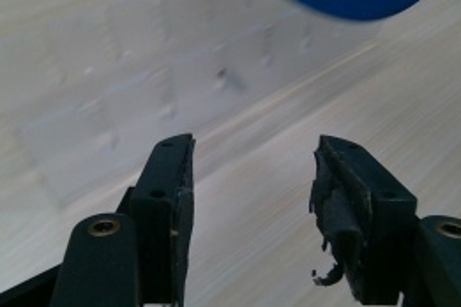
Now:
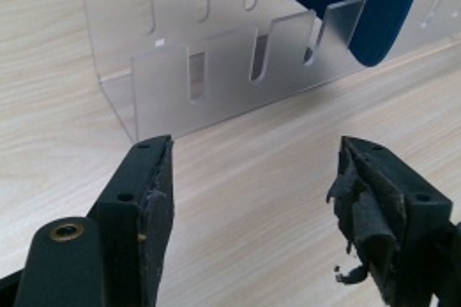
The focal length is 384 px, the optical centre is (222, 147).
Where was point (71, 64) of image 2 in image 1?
out of view
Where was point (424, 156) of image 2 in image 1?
hidden
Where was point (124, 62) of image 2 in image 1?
[41, 115]
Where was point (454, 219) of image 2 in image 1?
hidden
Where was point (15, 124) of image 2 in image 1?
out of view
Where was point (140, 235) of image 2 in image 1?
on the gripper
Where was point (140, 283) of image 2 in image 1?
on the gripper
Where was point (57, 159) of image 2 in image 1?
out of view
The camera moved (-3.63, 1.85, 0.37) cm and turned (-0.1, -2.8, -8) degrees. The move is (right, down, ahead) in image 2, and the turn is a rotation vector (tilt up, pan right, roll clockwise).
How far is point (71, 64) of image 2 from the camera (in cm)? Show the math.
In image 1: out of view, so can't triangulate
Estimated depth ≈ 25.3 cm
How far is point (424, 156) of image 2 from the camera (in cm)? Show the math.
In image 1: hidden, so can't triangulate
Estimated depth ≈ 23.9 cm
